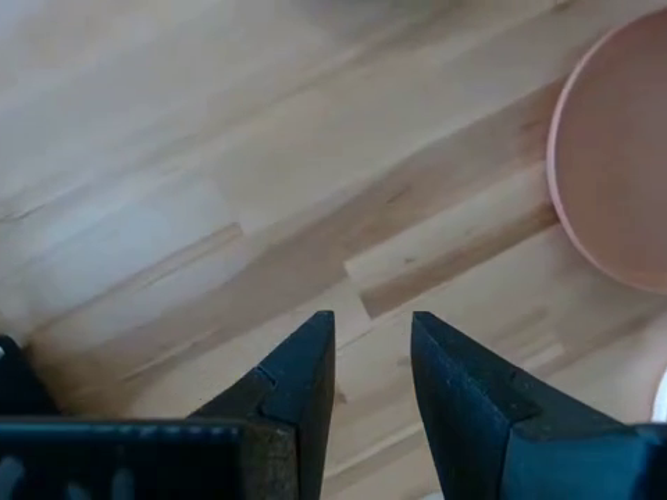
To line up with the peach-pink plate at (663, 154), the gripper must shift right.
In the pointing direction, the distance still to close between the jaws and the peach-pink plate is 0.223 meters.
